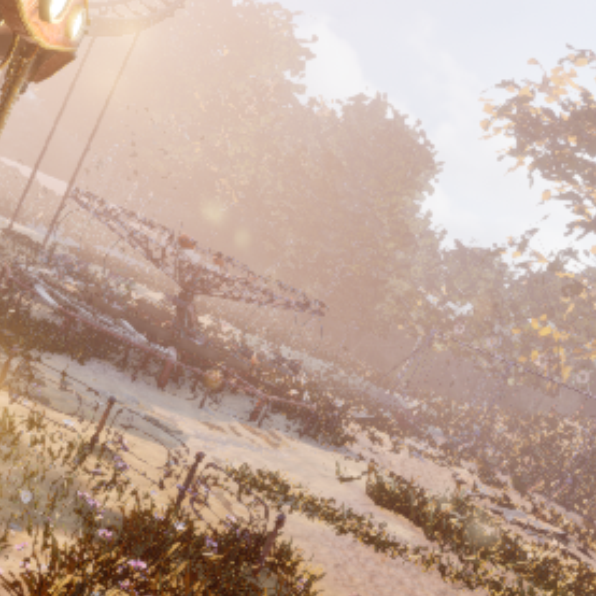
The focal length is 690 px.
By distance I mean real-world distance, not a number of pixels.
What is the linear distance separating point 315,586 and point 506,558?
346 inches

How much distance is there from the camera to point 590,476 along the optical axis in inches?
1512

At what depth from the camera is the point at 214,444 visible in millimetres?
15865

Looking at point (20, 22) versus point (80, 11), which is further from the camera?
point (80, 11)

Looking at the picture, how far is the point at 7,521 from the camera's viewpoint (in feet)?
25.6

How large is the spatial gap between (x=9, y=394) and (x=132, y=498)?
3299mm

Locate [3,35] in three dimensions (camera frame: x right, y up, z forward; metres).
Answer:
(-2.85, 2.52, 7.08)

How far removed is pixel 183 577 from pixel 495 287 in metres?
74.7

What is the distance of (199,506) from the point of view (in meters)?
11.2

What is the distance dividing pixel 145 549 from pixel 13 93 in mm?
5323

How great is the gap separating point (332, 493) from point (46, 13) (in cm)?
1325

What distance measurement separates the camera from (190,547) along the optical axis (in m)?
8.79

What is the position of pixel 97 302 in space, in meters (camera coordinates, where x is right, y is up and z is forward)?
(-6.57, -0.26, 23.25)

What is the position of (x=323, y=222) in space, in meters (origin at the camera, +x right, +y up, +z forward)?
(3.15, 8.12, 78.50)

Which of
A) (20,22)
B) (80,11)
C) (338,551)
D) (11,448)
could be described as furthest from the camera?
(338,551)

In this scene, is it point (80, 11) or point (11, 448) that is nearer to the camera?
point (80, 11)

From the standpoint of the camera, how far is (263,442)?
18668mm

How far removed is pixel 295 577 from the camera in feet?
30.3

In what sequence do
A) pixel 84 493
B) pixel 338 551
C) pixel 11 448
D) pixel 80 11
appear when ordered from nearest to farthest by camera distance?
pixel 80 11, pixel 84 493, pixel 11 448, pixel 338 551

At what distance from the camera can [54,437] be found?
11485 millimetres

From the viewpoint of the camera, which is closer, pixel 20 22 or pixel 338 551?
pixel 20 22

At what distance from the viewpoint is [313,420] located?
2194cm

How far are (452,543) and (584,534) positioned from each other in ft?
53.0
